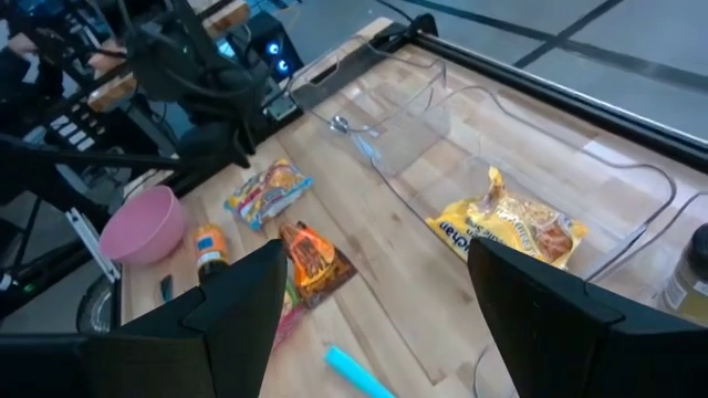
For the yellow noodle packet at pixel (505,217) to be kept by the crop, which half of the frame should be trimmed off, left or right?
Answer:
left
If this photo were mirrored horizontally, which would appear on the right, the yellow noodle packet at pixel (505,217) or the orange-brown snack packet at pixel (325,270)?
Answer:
the orange-brown snack packet
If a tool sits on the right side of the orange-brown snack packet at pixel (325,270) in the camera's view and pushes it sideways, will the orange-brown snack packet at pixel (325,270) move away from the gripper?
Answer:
yes
